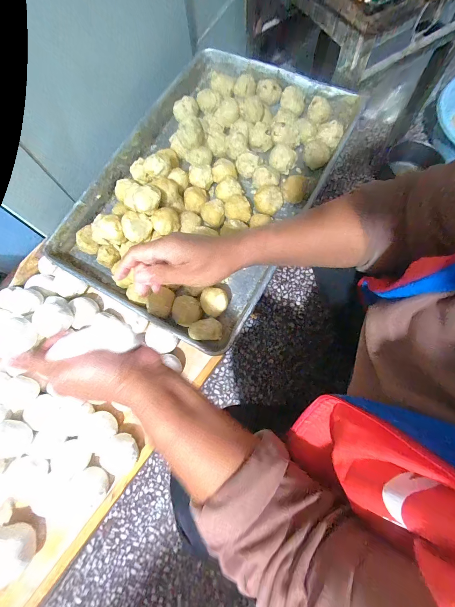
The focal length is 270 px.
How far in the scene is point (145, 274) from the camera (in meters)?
0.289

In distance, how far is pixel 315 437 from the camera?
28.0 cm

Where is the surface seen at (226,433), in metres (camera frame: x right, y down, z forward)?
(-0.001, 0.118, 0.241)

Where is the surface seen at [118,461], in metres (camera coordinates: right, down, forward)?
(-0.170, 0.246, 0.416)

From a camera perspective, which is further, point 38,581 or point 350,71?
point 350,71

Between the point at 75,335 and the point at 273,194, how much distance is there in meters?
0.412

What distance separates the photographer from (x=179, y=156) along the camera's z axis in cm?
56.1

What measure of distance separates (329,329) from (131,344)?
23.55 inches

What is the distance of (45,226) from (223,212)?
359 mm

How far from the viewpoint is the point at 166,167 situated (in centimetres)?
51.0

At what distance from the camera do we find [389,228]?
284 millimetres

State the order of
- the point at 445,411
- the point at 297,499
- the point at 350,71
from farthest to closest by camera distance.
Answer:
1. the point at 350,71
2. the point at 297,499
3. the point at 445,411

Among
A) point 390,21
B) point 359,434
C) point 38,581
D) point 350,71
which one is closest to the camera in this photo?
point 359,434

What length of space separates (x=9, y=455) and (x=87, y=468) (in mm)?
113

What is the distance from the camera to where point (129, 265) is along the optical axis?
0.295m

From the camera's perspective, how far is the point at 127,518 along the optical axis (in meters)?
0.616

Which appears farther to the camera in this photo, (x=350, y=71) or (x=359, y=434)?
(x=350, y=71)

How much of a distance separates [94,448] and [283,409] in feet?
1.440

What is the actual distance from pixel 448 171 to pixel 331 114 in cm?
41.1

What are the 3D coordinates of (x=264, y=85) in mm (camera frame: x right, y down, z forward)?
(78, -464, 566)

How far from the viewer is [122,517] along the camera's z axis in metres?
0.617

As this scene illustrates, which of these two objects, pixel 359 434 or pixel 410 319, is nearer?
pixel 359 434

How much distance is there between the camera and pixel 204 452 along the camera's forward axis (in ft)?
0.747
